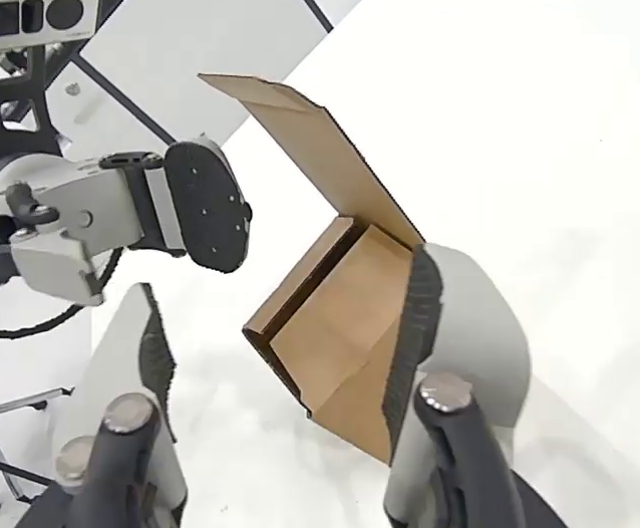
Between point (439, 133) and point (270, 228), the more distant from the lens is point (270, 228).
From the look of it, point (88, 342) is 223 cm from the camera.
The actual distance between point (88, 342) and point (2, 491) is close to 69 cm.
The distance separating point (439, 133) and point (270, 228) is roughly 18 cm.
Of point (538, 14) and point (144, 351), the one sitting further away is point (538, 14).
From where the picture was taken, point (527, 65) is about 36 cm away.
The photo places point (2, 491) at a depth of 185 cm.
From point (527, 65) to point (144, 351) it is 36 cm.
